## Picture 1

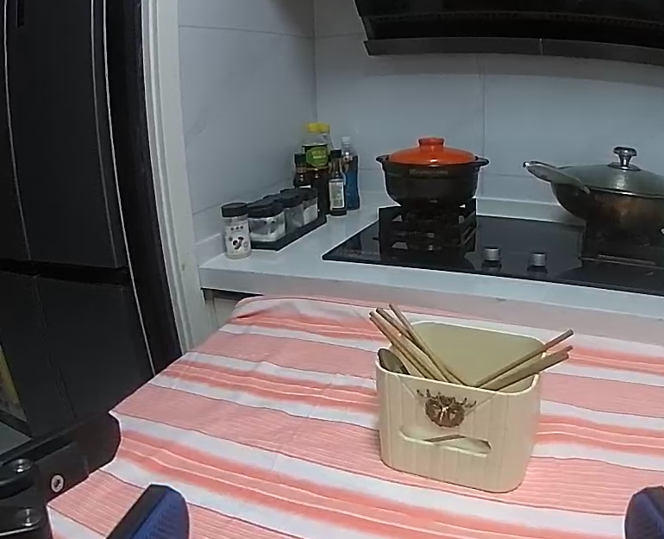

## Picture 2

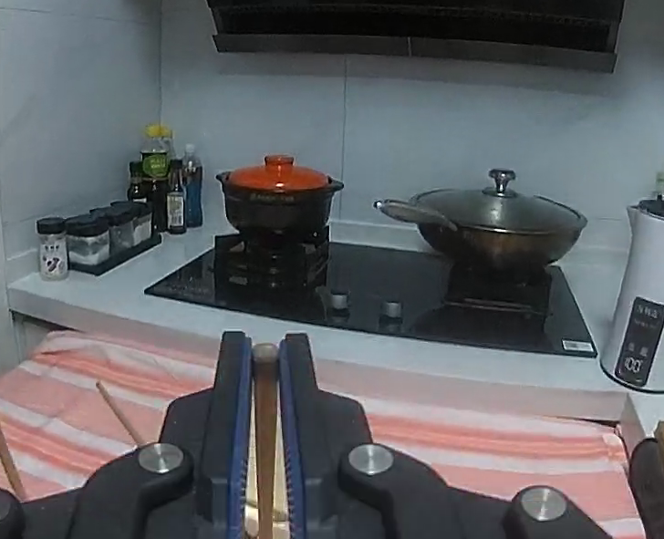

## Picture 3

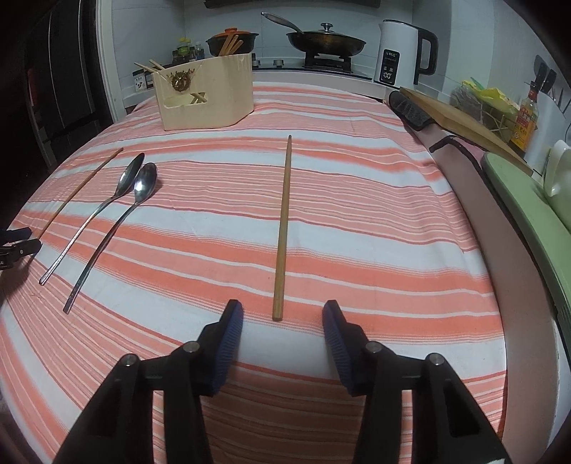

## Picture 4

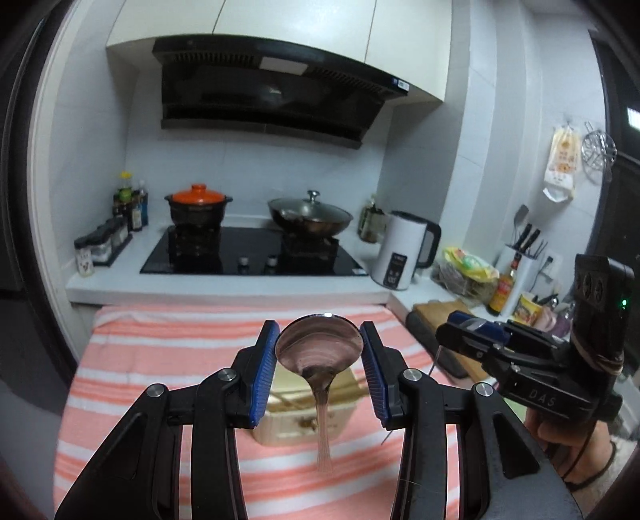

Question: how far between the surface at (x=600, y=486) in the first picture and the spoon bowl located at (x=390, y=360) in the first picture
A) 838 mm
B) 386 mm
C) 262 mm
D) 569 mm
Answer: C) 262 mm

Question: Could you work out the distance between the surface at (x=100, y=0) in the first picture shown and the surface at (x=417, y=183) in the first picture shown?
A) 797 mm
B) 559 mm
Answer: A) 797 mm

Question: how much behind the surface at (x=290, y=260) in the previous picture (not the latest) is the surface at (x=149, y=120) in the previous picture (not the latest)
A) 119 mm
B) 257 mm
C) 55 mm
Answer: B) 257 mm

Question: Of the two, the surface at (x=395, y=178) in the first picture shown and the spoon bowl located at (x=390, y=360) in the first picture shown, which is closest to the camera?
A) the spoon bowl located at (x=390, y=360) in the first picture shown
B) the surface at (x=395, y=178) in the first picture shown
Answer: A) the spoon bowl located at (x=390, y=360) in the first picture shown

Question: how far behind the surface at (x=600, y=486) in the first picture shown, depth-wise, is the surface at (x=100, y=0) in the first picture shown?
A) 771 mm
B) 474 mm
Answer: B) 474 mm

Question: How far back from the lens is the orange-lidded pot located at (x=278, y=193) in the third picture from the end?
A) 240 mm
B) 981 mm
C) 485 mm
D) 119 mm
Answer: B) 981 mm

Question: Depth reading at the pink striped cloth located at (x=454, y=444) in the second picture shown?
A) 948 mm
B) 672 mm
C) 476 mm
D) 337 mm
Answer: B) 672 mm

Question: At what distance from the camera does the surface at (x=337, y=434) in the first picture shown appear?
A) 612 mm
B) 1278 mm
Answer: A) 612 mm

